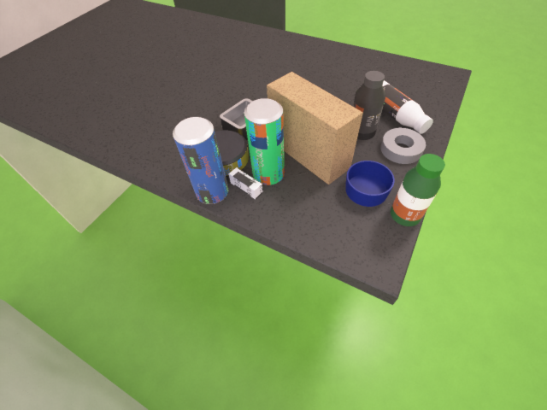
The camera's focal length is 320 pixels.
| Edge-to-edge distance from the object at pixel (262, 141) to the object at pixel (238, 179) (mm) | 9 |
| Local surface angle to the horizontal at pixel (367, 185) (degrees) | 0 |
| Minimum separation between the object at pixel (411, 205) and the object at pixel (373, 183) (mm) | 12 |
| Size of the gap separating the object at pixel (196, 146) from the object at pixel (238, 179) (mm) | 7 |
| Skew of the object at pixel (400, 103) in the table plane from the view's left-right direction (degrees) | 60 |
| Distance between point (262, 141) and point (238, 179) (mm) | 86 |
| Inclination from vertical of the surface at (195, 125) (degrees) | 90 |
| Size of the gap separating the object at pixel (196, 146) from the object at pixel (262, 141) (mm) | 45 |
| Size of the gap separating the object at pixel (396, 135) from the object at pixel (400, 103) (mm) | 6 |
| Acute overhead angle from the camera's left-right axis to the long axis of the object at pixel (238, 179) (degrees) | 40 |
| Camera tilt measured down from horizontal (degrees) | 53 |
